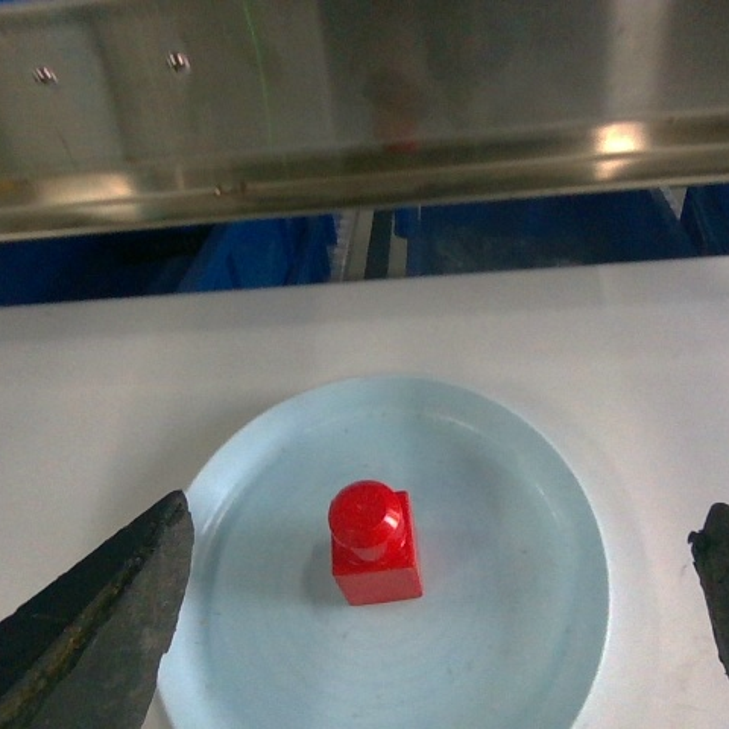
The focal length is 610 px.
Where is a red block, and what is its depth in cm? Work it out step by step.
Pixel: (369, 517)
Endpoints: (331, 547), (414, 536)
Size in the image = sqrt((414 - 331)**2 + (547 - 536)**2) = 84 px
Physical size ~ 3.2 cm
Depth = focal length * physical size / size in the image = 610 * 3.2 / 84 = 23.2 cm
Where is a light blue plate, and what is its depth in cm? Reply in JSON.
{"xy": [497, 649], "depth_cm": 24.1}
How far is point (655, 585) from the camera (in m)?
0.253
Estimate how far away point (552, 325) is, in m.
0.351
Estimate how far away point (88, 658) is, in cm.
7.1
